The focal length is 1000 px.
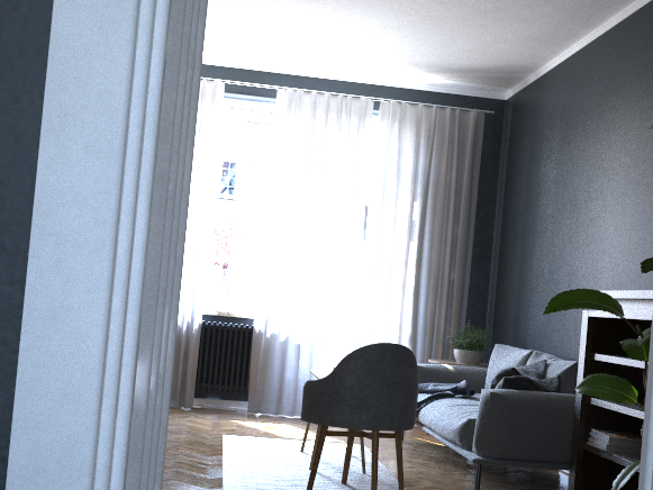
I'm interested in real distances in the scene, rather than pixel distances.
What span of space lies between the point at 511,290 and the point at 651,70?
2765 millimetres

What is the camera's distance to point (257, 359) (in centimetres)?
844

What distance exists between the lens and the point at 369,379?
16.6ft

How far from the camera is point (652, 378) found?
202cm

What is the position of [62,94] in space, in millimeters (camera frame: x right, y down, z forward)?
(-249, -141, 952)

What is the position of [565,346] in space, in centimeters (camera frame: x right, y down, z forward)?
(164, 70, 676)

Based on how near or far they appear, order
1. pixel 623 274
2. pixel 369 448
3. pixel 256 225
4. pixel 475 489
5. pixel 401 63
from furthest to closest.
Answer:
pixel 256 225 → pixel 401 63 → pixel 369 448 → pixel 623 274 → pixel 475 489

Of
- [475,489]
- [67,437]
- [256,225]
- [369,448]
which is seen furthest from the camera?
[256,225]

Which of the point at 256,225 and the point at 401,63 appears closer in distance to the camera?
the point at 401,63

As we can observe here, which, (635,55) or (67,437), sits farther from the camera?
(635,55)

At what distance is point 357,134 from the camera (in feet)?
28.1

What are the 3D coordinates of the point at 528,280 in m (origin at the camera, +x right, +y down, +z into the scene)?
(1.58, 0.28, 7.74)

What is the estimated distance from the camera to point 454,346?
7847mm

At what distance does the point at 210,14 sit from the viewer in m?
7.32

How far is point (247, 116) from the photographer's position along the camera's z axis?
8.92 metres

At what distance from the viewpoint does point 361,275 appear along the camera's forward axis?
855 cm

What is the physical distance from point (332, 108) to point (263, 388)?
2463 millimetres

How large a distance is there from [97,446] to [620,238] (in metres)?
5.43

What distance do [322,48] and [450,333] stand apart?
266cm

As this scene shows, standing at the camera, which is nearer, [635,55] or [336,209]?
[635,55]

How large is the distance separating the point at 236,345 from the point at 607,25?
4040 mm

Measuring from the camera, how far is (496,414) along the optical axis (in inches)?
209

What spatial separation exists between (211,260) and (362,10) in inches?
114
